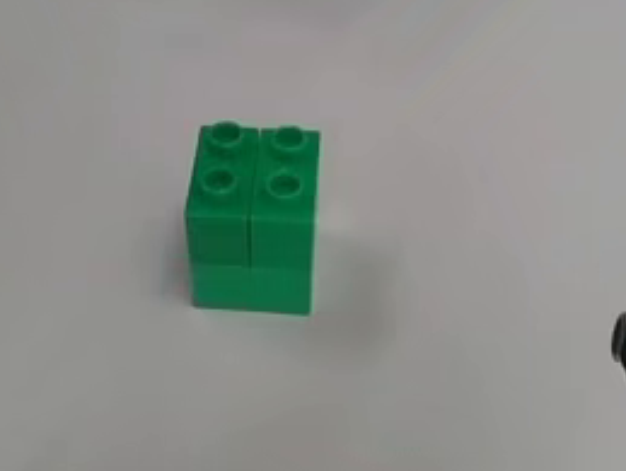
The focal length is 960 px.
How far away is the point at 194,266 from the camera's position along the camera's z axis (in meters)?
0.23

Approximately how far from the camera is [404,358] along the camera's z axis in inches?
9.30

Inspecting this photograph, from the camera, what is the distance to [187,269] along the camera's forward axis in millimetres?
253

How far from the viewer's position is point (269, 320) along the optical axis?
0.24m

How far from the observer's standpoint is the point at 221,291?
9.25 inches

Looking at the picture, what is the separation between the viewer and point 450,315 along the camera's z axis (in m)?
0.24

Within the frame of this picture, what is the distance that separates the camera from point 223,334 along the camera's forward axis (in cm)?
24.1

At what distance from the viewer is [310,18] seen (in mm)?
324

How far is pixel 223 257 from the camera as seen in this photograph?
224mm
